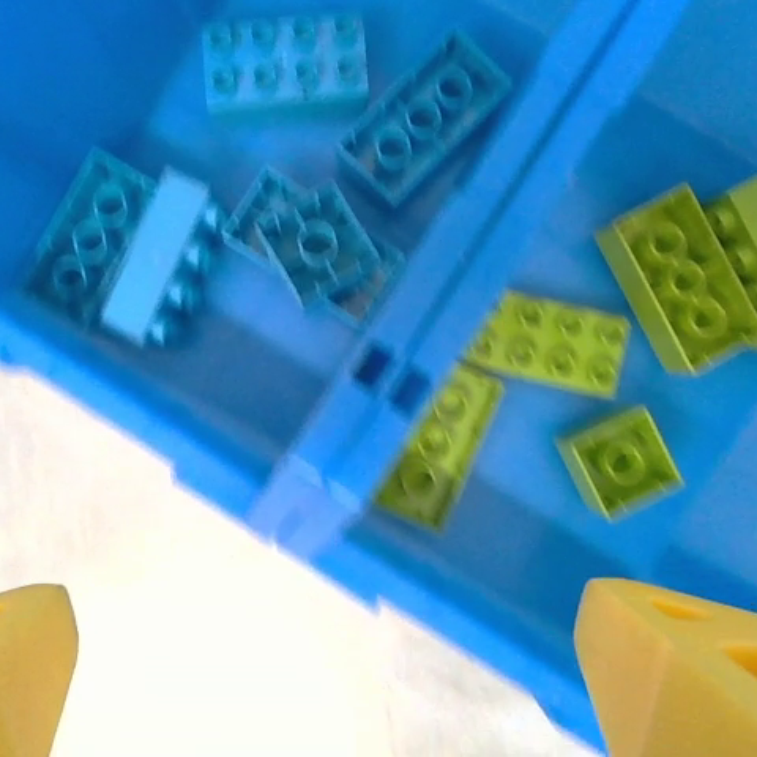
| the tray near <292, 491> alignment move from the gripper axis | 0.008 m to the left and 0.025 m down |
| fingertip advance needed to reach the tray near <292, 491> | 0.065 m |
